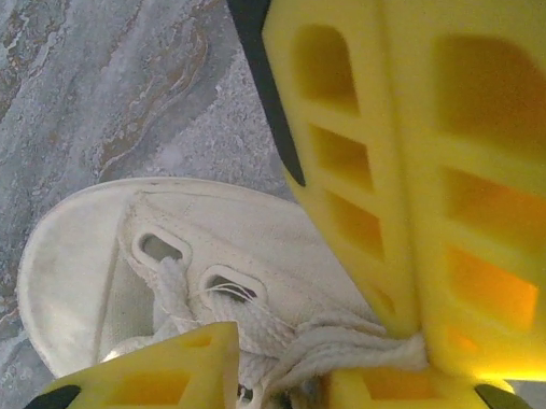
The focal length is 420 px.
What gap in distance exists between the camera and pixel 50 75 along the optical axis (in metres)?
0.23

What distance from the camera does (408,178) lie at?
0.05 meters

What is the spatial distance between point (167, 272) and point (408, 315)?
79 millimetres

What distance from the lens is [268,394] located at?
0.266ft

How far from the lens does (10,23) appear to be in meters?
0.25

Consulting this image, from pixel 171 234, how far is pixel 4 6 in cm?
22.5

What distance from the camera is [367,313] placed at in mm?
92

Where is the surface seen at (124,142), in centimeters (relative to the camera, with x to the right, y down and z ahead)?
(-7.4, -3.1, 20.9)

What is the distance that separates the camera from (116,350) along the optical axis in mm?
133

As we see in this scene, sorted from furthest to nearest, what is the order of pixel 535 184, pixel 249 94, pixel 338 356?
1. pixel 249 94
2. pixel 338 356
3. pixel 535 184

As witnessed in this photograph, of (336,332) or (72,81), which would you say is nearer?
(336,332)

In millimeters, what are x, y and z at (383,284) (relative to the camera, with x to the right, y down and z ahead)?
(17, 12, 64)

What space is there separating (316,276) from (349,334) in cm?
2.3

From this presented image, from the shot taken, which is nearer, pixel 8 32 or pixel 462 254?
pixel 462 254

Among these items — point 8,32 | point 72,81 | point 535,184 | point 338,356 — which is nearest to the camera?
point 535,184

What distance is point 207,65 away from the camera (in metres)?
0.20

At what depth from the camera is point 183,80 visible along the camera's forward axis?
0.675ft

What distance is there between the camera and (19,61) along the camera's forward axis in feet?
0.79

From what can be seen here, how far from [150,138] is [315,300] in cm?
13.9

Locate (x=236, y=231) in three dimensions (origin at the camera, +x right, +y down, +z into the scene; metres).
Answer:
(-0.011, 0.008, 0.122)
